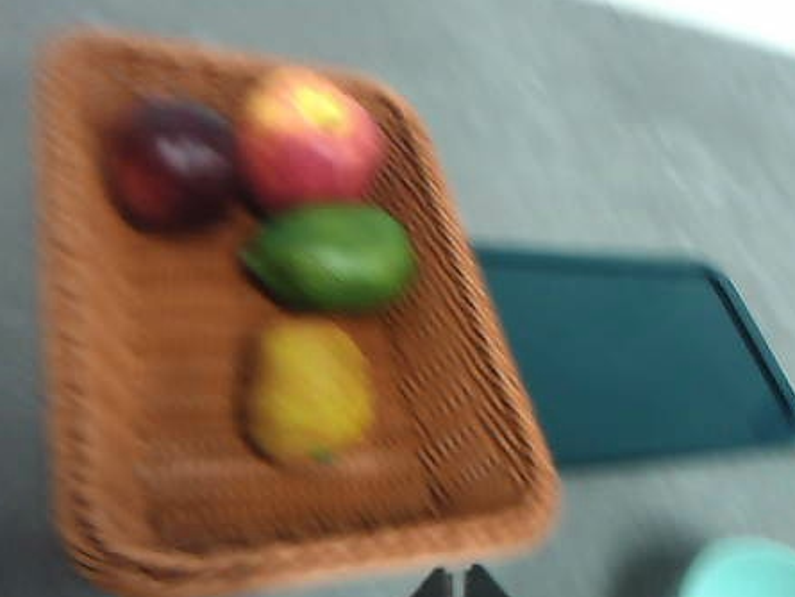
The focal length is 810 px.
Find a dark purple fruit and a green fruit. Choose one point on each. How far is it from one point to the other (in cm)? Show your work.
Dark purple fruit: pixel (170, 161), depth: about 36.7 cm
Green fruit: pixel (322, 256), depth: about 38.2 cm
Offset across the image: about 7.7 cm
Depth offset = 38.2 - 36.7 = 1.5 cm
Total distance = sqrt(offset across the image^2 + depth offset^2) = sqrt(7.7^2 + 1.5^2) = 7.8 cm
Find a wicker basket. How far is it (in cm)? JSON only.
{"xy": [170, 510], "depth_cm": 33.4}
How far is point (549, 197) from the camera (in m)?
0.585
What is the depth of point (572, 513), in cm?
43.3
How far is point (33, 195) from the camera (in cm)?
40.2
